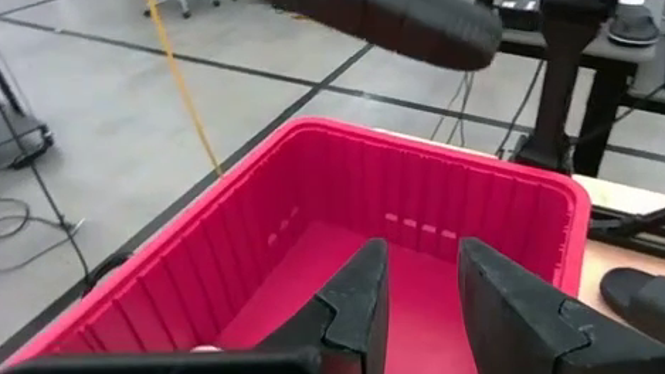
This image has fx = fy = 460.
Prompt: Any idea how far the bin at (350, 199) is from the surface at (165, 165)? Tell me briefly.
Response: Best guess: 201.4 centimetres.

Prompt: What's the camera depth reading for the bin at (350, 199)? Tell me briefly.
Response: Close to 77.0 centimetres.

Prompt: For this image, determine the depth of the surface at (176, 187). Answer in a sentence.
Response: I'd estimate 239.5 centimetres.

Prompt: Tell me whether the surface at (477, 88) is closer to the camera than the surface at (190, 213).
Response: Nope

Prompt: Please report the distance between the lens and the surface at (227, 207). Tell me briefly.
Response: Looks like 60.6 centimetres.

